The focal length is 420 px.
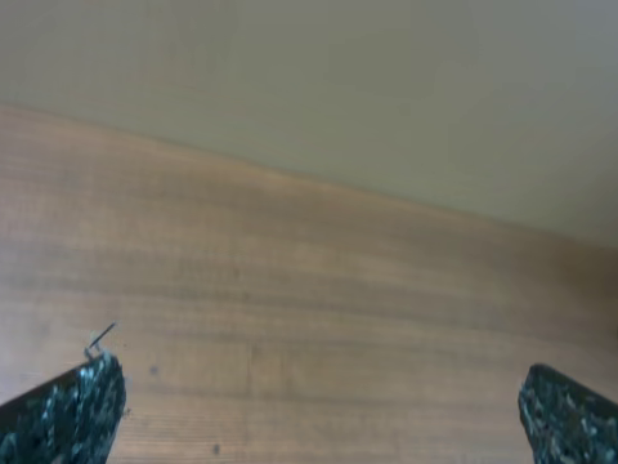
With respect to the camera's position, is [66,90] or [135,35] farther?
[66,90]

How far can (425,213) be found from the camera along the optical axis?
0.643 meters

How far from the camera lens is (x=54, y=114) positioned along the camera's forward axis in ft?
1.715

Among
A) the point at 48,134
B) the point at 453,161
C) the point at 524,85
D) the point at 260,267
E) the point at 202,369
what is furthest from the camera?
the point at 453,161

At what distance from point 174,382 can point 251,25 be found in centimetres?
37.6

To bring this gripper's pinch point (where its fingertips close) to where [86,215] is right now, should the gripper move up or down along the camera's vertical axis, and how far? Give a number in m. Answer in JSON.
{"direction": "up", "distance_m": 0.050}

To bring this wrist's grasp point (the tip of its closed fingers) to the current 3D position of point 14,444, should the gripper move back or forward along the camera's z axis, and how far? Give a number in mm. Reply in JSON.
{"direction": "back", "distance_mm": 30}

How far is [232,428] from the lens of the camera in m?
0.328

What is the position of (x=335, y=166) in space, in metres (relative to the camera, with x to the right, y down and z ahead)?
(0.039, -0.094, 0.604)

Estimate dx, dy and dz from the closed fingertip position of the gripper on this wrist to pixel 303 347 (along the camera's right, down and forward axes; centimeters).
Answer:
(-0.9, 7.7, 30.6)

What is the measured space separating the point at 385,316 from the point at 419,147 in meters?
0.260

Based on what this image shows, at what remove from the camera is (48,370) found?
0.317 meters

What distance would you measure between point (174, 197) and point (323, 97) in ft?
0.727

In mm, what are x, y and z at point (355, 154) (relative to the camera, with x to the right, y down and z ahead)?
(67, -110, 590)

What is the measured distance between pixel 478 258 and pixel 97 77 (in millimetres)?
553

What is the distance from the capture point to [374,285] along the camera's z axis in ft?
1.617

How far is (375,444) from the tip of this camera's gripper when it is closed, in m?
0.304

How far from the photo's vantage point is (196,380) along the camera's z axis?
0.346 metres

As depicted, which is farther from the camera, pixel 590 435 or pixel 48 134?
pixel 48 134

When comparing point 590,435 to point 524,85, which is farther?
point 524,85

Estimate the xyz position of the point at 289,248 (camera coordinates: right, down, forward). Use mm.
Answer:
(-23, 19, 493)

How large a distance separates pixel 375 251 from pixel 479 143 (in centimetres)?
22.9

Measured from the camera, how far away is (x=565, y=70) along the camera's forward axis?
1.719 ft

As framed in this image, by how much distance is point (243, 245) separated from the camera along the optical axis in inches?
18.54

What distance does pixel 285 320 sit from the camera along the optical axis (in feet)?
1.367

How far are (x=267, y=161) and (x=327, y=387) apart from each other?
329 millimetres

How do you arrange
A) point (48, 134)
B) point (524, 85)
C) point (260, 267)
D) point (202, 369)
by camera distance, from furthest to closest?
1. point (524, 85)
2. point (48, 134)
3. point (260, 267)
4. point (202, 369)
